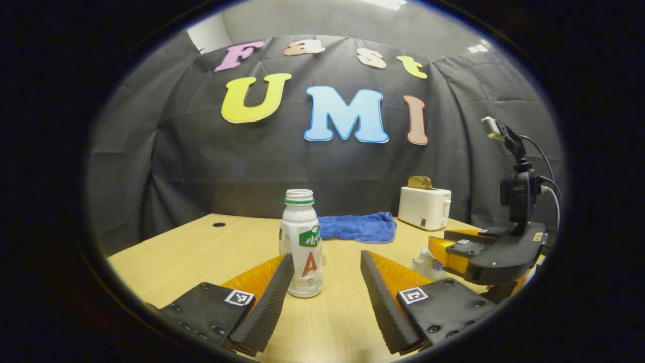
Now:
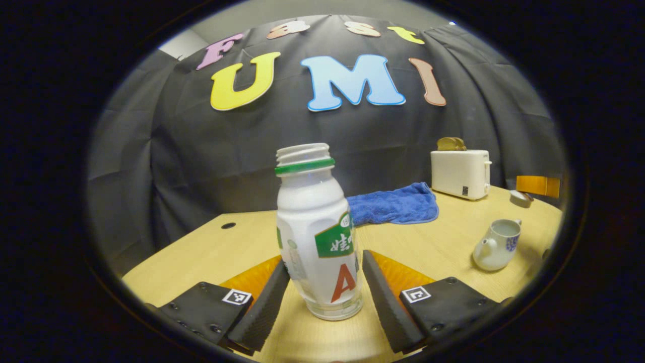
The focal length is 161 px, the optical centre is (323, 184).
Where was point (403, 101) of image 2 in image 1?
[386, 139]
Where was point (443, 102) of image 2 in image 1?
[425, 141]
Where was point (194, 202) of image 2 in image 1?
[187, 198]
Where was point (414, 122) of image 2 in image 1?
[393, 159]
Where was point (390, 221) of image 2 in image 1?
[354, 239]
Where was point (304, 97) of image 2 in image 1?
[303, 125]
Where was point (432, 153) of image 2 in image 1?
[402, 188]
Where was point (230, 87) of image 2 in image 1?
[241, 100]
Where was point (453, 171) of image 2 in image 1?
[416, 205]
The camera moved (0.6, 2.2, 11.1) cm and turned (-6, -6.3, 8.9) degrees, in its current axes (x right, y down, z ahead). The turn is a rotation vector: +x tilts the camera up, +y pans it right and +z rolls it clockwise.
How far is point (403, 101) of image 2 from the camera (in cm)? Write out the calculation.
Same point in image 1: (386, 139)
Lens distortion: too large to triangulate
Depth by eye ≈ 49.1 cm
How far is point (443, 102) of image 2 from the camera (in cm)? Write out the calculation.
Same point in image 1: (425, 141)
Lens distortion: too large to triangulate
Depth by eye ≈ 48.5 cm
